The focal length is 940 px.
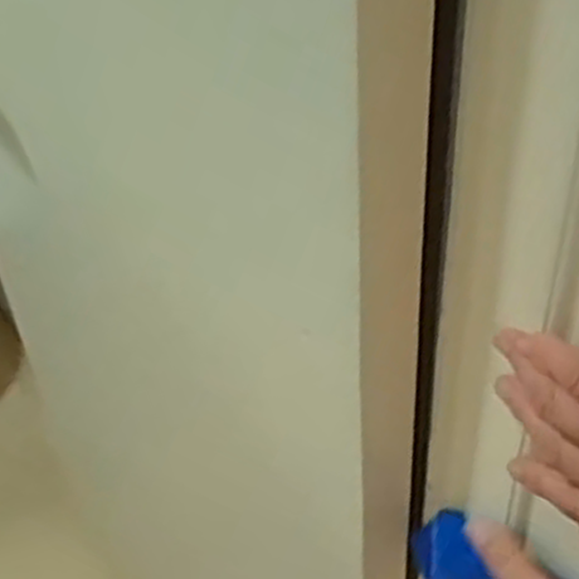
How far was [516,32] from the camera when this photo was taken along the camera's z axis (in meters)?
0.381

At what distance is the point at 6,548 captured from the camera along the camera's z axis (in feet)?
5.298

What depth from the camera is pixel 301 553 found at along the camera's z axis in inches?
49.04

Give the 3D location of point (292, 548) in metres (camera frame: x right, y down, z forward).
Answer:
(0.004, 0.354, 1.257)

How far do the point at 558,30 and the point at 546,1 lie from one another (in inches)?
0.48

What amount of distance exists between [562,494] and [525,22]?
202 millimetres

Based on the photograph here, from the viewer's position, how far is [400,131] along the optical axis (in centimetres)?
42.4

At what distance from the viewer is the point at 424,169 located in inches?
17.08

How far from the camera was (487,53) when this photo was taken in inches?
15.55

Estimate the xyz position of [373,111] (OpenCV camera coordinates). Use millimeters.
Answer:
(36, -76, 420)

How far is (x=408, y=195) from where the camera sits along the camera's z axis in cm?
44.2

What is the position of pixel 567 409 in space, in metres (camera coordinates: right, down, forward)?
(0.113, 0.049, 0.380)

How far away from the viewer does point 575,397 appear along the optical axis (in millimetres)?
375

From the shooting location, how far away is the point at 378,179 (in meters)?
0.438
